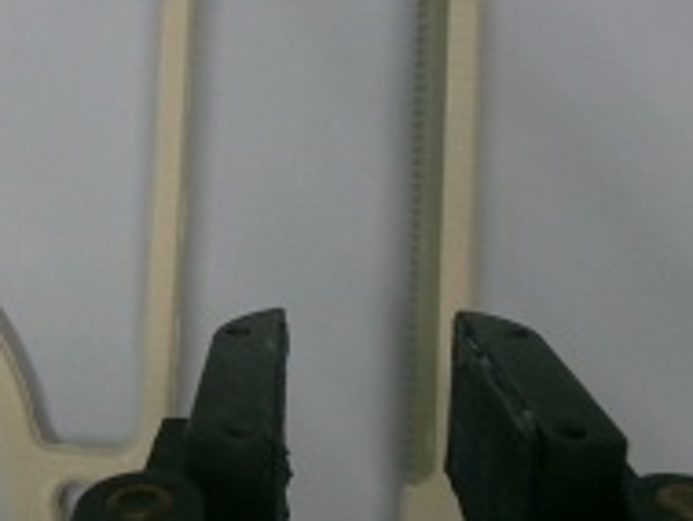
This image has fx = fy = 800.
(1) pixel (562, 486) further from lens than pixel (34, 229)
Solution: no
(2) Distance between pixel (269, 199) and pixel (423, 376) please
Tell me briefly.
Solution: A straight line from pixel (269, 199) to pixel (423, 376) would be 4.7 cm long.
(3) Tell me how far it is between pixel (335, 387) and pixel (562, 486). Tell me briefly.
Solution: Taking depth into account, pixel (335, 387) and pixel (562, 486) are 9.3 cm apart.
